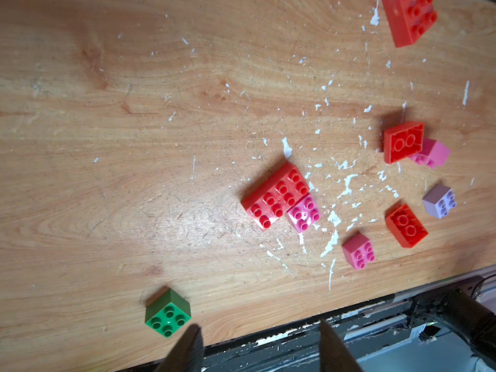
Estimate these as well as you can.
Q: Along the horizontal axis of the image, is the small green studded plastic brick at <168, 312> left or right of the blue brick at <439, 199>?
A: left
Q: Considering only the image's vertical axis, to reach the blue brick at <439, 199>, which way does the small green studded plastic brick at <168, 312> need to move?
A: up
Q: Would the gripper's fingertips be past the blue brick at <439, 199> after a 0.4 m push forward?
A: yes
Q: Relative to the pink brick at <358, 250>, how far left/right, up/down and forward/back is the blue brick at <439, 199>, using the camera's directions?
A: right: 0.122 m; up: 0.060 m; forward: 0.025 m
